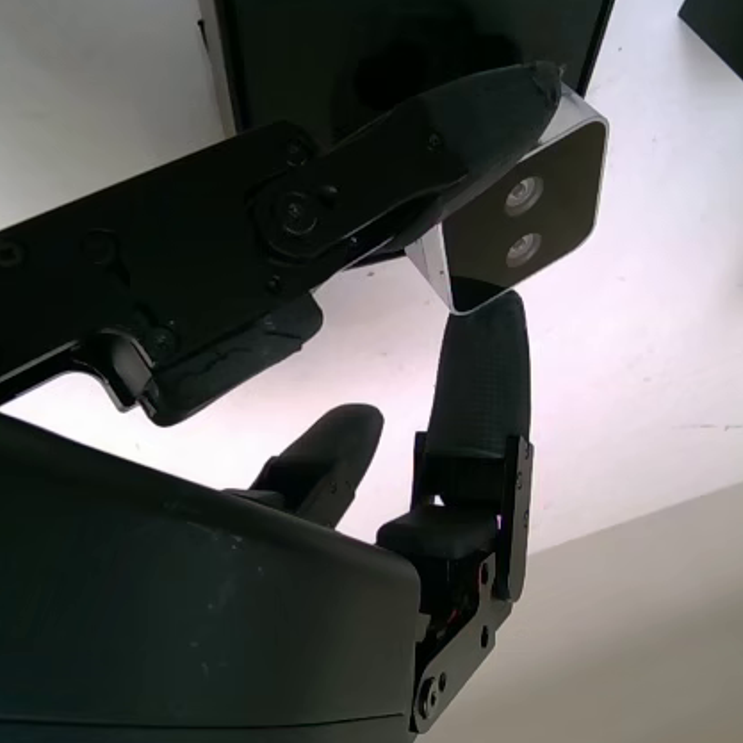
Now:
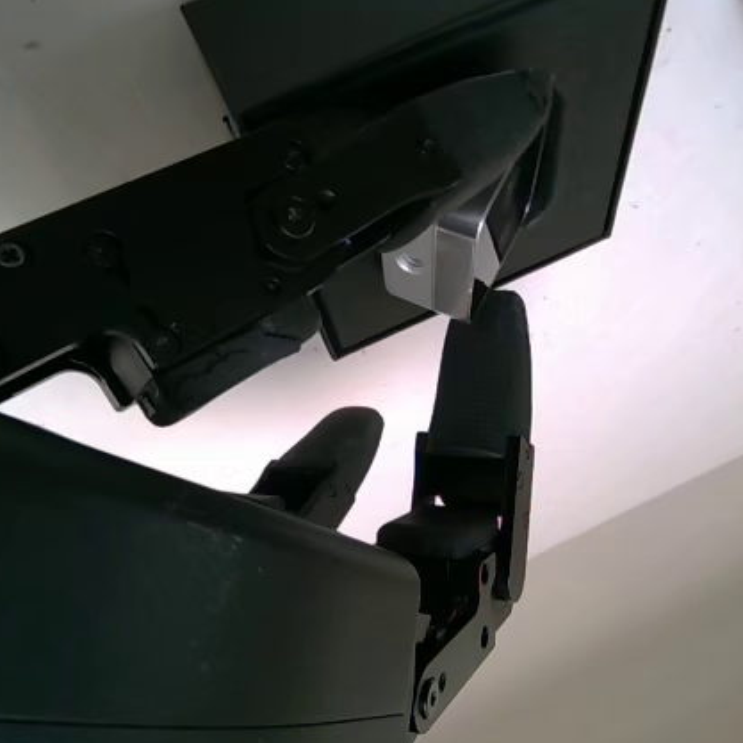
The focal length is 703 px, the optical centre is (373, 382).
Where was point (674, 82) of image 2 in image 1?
[619, 104]
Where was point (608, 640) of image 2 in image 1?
[489, 692]
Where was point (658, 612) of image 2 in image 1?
[540, 669]
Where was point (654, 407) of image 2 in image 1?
[563, 447]
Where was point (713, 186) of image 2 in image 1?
[642, 220]
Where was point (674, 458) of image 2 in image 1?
[574, 510]
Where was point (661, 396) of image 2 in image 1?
[570, 437]
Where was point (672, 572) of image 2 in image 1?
[558, 631]
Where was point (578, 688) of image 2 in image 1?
[453, 738]
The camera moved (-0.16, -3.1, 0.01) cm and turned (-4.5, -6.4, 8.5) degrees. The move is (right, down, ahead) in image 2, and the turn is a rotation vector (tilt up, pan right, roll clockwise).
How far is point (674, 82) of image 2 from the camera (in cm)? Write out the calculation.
Match in image 1: (619, 104)
Lens distortion: small
Corrected for the turn = (619, 104) rotated by (4.5, 6.4, -8.5) degrees = (670, -19)
Disparity in y = -19 - 82 = -101 px
Pixels from centre = -19 - 382 = -401 px
Depth = (focal length * move down - pixels from centre * move ahead) / disparity = (703 * (-3.1) - (-401) * 0.01) / (-101) = (-2179.3 - (-4.01)) / (-101) = -2175.29 / (-101) = 21.5 cm
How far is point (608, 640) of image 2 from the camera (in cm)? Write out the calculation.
Match in image 1: (489, 692)
Lens distortion: small
Corrected for the turn = (489, 692) rotated by (4.5, 6.4, -8.5) degrees = (607, 610)
Disparity in y = 610 - 640 = -30 px
Pixels from centre = 610 - 382 = 228 px
Depth = (focal length * move down - pixels from centre * move ahead) / disparity = (703 * (-3.1) - 228 * 0.01) / (-30) = (-2179.3 - 2.28) / (-30) = -2181.58 / (-30) = 72.7 cm
